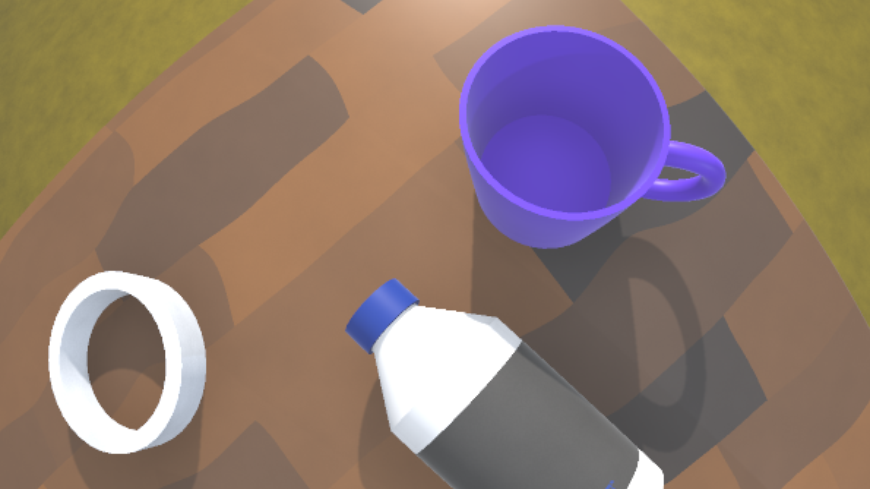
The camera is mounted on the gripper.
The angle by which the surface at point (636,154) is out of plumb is 3 deg.
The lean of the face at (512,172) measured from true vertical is 90 deg.
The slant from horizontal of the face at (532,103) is 86 deg.
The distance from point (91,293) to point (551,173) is 242 millimetres.
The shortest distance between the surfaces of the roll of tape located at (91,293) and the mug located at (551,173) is 153 millimetres.
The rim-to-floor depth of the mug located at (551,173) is 68 millimetres.
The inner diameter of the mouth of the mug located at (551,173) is 70 millimetres.
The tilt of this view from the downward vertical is 12 deg.
